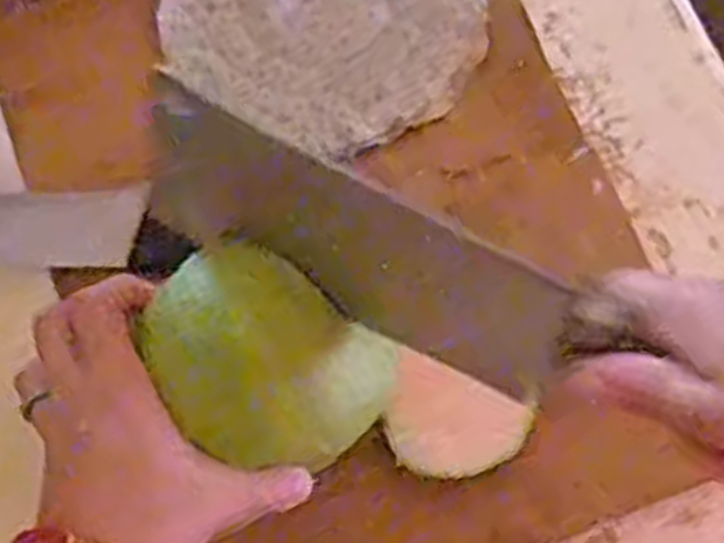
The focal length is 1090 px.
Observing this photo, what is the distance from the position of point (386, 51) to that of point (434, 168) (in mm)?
82

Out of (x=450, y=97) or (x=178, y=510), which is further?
(x=450, y=97)

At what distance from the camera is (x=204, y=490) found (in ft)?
1.393

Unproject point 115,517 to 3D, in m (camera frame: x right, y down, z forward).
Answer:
(-0.094, 0.094, 0.415)

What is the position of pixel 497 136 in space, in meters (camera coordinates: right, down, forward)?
(0.075, -0.076, 0.614)

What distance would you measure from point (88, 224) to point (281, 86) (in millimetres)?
137

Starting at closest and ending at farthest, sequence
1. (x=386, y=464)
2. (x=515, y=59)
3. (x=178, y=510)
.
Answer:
1. (x=178, y=510)
2. (x=386, y=464)
3. (x=515, y=59)

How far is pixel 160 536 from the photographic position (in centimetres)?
41.6

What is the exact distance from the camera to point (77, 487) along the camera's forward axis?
41.7 centimetres

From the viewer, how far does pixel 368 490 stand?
0.557 metres

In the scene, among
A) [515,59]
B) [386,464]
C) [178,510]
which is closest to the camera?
[178,510]

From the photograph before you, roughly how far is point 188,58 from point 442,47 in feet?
0.489

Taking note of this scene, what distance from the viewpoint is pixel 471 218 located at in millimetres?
610

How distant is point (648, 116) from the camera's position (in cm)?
63.4

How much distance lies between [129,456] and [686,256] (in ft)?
1.097

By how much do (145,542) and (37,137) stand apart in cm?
29.6

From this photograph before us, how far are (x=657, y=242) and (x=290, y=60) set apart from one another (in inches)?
9.22

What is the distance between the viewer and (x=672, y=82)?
0.639 m

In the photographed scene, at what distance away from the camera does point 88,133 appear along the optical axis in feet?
2.041

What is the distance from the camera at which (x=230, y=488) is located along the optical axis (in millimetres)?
431

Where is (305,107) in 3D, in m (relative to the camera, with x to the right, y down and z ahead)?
(-0.033, -0.095, 0.635)

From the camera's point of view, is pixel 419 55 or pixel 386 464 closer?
pixel 386 464
